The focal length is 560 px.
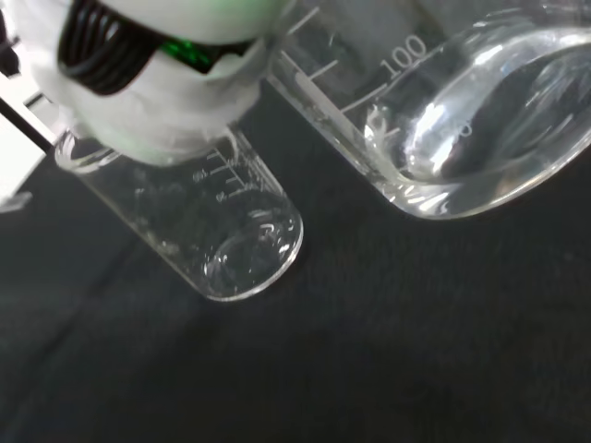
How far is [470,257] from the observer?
0.708 feet

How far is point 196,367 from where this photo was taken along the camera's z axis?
0.245 metres

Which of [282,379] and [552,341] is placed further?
[282,379]

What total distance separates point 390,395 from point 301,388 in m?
0.036

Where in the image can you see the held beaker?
(462,120)

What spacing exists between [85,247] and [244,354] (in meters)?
0.180

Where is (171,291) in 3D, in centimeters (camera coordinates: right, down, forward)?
(-6.6, 3.6, 29.2)

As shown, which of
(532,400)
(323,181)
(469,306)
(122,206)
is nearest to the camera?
(532,400)

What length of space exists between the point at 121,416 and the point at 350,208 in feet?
0.454

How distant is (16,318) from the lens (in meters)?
0.348

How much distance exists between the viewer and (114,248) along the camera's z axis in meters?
0.350

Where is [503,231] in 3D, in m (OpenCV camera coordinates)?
(0.079, 0.003, 0.217)

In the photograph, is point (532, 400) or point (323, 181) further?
point (323, 181)

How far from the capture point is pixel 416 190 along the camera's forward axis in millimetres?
242

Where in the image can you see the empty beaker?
[231, 240]

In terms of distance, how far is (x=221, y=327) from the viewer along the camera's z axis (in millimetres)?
255

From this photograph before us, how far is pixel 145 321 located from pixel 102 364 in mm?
28

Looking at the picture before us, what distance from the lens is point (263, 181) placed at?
0.832 feet

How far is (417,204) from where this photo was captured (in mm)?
243
